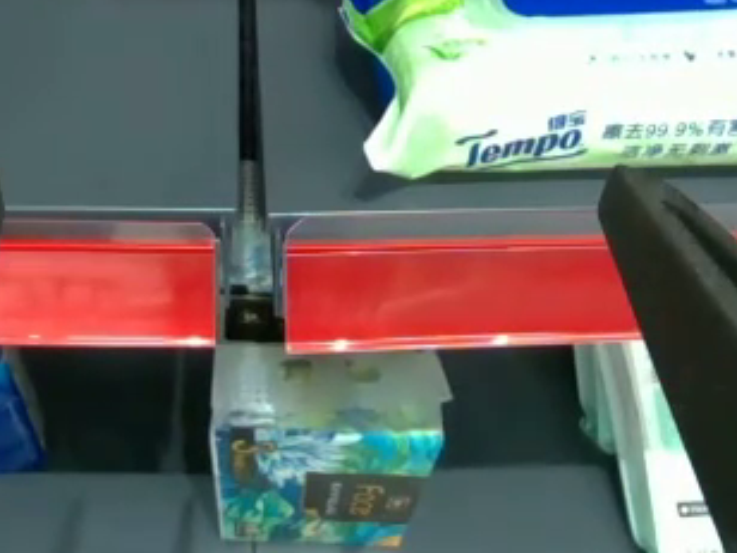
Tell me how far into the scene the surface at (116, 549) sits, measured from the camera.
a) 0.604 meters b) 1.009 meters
a

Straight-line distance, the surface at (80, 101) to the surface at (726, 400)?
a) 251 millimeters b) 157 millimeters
a

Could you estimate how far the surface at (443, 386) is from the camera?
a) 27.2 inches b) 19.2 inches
b

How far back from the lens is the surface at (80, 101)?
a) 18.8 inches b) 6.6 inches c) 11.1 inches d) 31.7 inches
c

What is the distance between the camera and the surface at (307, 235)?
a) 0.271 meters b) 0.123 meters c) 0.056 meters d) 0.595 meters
a

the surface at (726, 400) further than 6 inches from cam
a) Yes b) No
b

